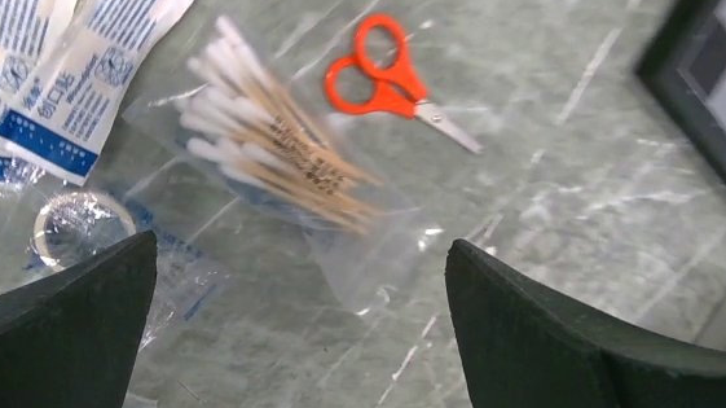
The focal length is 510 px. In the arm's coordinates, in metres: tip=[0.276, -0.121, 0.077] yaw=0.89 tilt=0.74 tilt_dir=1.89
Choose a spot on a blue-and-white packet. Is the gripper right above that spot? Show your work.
Blue-and-white packet: pixel (56, 124)
Where the gripper would land: (235, 188)
Offset right in the image ≈ -0.062 m
Offset up in the image ≈ 0.032 m
Image right, in the arm's axes = (cos(yaw), sin(yaw)) = (cos(0.89), sin(0.89)) = (0.629, 0.777)
Image up, in the arm's axes = (-sin(yaw), cos(yaw)) = (-0.777, 0.629)
Move = offset right × image right + offset up × image up = -0.062 × (0.629, 0.777) + 0.032 × (-0.777, 0.629) = (-0.064, -0.028) m
New position = tip + move = (0.276, -0.121) + (-0.064, -0.028) = (0.212, -0.149) m
Length of the move = √((-0.064)² + (-0.028)²) = 0.070 m
Lined up (within 0.02 m)? 0.070 ≥ 0.02, so no
